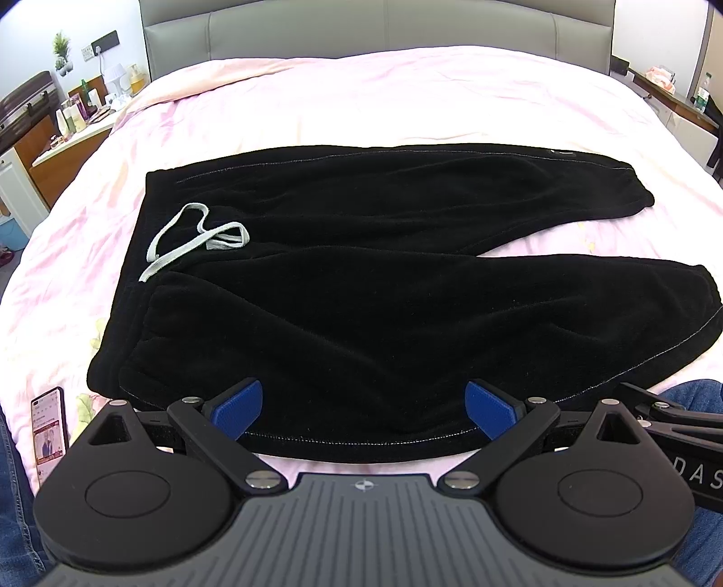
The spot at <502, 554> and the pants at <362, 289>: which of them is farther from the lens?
pants at <362, 289>
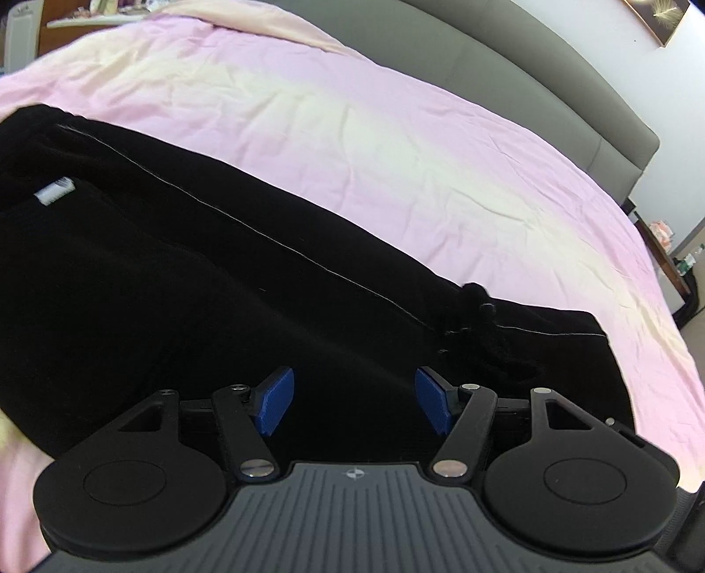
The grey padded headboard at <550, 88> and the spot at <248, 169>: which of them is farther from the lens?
grey padded headboard at <550, 88>
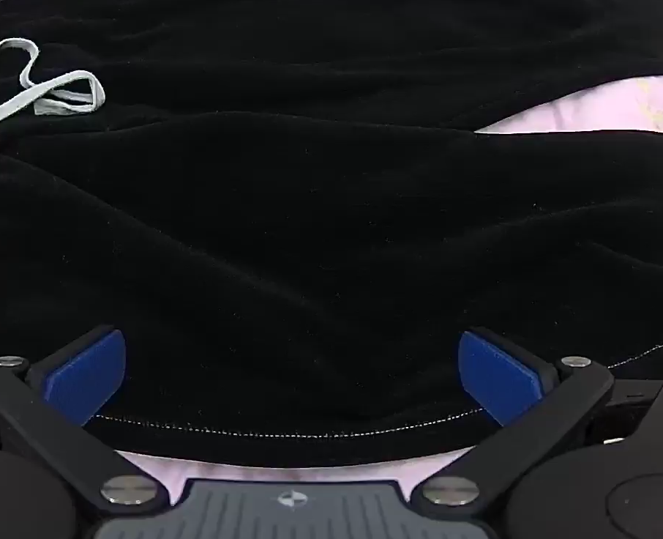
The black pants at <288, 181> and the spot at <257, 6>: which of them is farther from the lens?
spot at <257, 6>
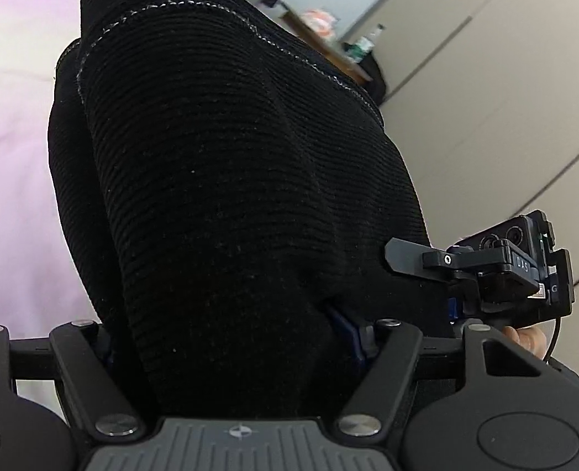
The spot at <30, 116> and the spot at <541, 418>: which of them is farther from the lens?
spot at <30, 116>
